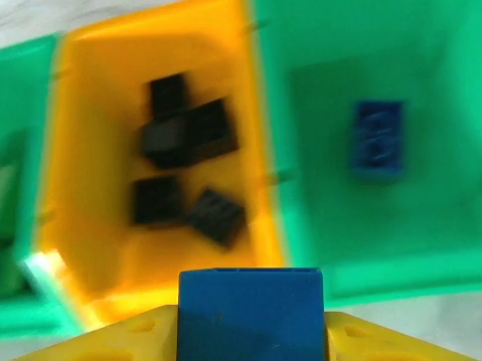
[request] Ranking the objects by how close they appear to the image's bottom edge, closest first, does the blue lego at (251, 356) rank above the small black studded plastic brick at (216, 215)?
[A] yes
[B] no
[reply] A
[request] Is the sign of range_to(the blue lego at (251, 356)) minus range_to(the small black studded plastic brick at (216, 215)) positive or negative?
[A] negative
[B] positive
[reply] A
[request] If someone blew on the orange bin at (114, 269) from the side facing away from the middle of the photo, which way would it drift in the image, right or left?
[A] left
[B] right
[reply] B
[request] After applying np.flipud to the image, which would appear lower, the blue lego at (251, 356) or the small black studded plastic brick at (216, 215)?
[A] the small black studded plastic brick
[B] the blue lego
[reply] A
